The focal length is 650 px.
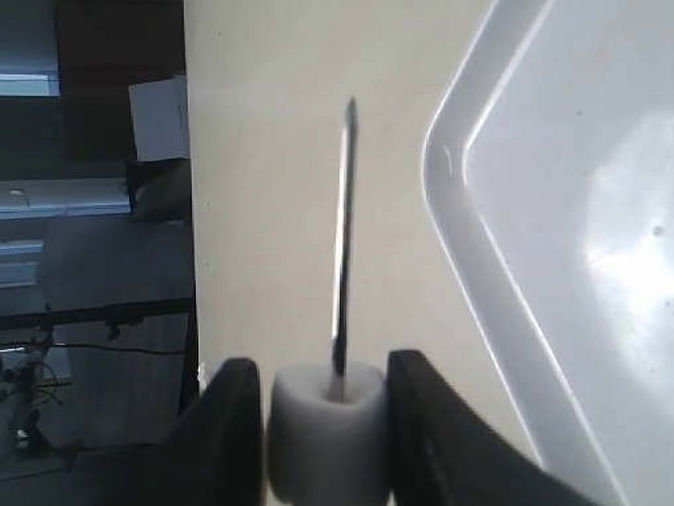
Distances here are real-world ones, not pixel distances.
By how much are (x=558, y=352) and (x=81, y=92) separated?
172.6 centimetres

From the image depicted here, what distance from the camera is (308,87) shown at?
421 millimetres

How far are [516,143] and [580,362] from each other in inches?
2.90

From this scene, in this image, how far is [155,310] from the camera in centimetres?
158.4

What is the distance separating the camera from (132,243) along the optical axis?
6.172 feet

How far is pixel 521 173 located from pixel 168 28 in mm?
1662

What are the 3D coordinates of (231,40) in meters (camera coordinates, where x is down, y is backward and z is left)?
(-0.206, -0.626, 0.102)

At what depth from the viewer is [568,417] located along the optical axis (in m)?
0.202

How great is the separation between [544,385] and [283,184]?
302 millimetres

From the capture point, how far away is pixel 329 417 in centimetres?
10.3

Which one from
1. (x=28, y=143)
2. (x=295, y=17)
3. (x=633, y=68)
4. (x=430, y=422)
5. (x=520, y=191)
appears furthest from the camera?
(x=28, y=143)

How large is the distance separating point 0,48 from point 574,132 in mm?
2143

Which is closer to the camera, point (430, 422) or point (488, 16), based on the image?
point (430, 422)

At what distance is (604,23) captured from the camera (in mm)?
183

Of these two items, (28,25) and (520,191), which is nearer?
(520,191)

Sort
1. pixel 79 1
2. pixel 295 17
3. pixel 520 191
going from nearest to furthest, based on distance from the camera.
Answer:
1. pixel 520 191
2. pixel 295 17
3. pixel 79 1

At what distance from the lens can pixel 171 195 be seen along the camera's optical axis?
1.931 meters

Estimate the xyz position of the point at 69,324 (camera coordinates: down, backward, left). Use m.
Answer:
(0.160, -1.471, 0.599)

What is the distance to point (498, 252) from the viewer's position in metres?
0.233

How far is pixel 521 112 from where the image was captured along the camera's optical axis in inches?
8.59

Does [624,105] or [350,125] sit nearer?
[624,105]

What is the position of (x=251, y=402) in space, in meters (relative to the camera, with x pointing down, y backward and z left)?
(0.024, -0.105, 0.014)

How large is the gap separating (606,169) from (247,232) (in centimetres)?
42.9
